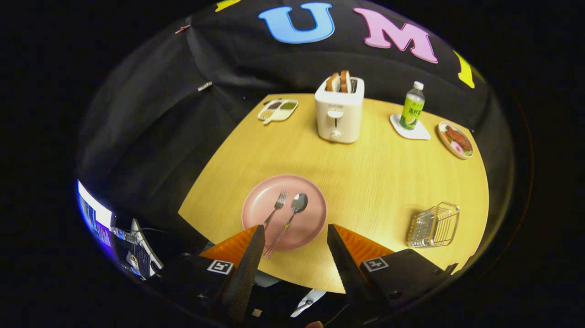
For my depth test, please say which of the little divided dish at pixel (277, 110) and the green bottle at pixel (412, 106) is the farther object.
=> The little divided dish.
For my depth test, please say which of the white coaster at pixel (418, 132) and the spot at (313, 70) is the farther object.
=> The spot at (313, 70).
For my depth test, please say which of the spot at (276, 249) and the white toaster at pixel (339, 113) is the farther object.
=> The white toaster at pixel (339, 113).
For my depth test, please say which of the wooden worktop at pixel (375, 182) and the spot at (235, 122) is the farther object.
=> The spot at (235, 122).
